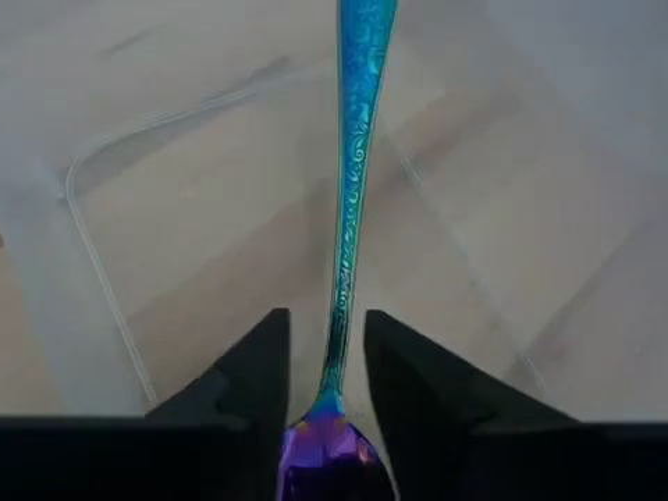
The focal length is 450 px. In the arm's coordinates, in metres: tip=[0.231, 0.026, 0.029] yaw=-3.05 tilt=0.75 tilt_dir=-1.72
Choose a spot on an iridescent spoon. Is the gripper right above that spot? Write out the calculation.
Iridescent spoon: at (324, 458)
Spot straight below the gripper: (305, 352)
Error right in the image ≈ -0.004 m
Error up in the image ≈ -0.028 m
Image right, in the arm's axes = (cos(yaw), sin(yaw)) = (cos(-3.05), sin(-3.05)) = (-0.996, -0.091)
Image up, in the arm's axes = (-sin(yaw), cos(yaw)) = (0.091, -0.996)
Move = error right × image right + error up × image up = -0.004 × (-0.996, -0.091) + (-0.028) × (0.091, -0.996) = (0.001, 0.028) m
Goal = tip + move = (0.231, 0.026) + (0.001, 0.028) = (0.232, 0.054) m
Distance to move = √(0.001² + 0.028²) = 0.028 m
Lined up (within 0.02 m)? 0.028 ≥ 0.02, so no
